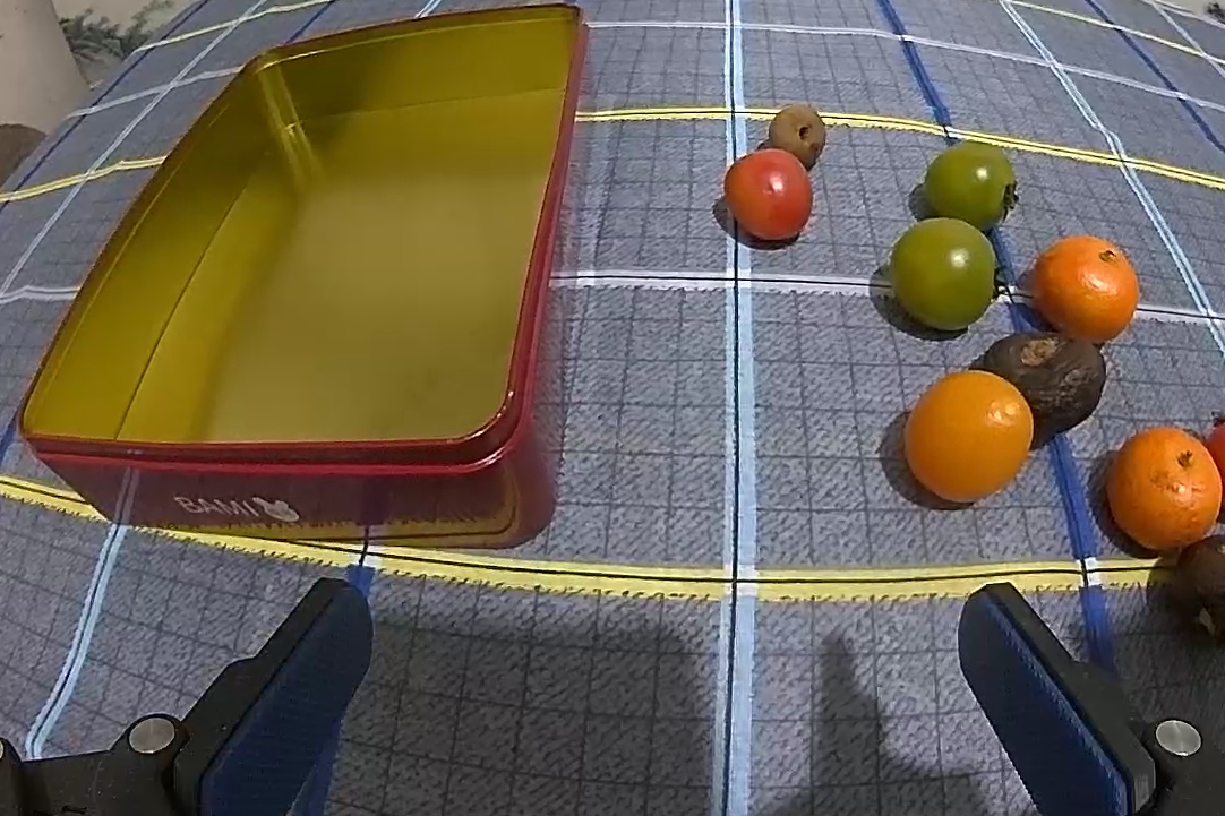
- If the goal is to get the dark wrinkled fruit seen at (x=1059, y=374) farther from the photo's vertical midline, should I tap its right or left side?
= left
- To stop the small red tomato seen at (x=763, y=185) from being pushed sideways into the dark wrinkled fruit seen at (x=1059, y=374), which side of the small red tomato seen at (x=763, y=185) should a stopper go on, left or right, as the camera sees it?
= right
- Would a stick that only spans the distance from the camera to the dark wrinkled fruit seen at (x=1059, y=374) be long enough to touch the small brownish fruit seen at (x=795, y=128) from the camera?
= no
